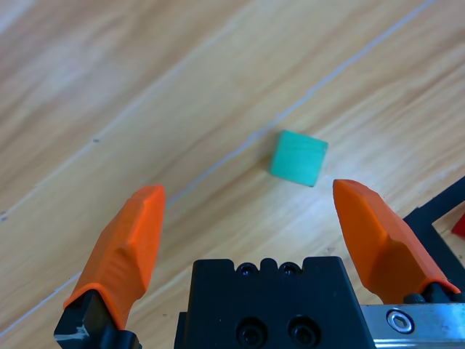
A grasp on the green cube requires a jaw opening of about 4.0cm.
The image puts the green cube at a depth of 24.3cm.
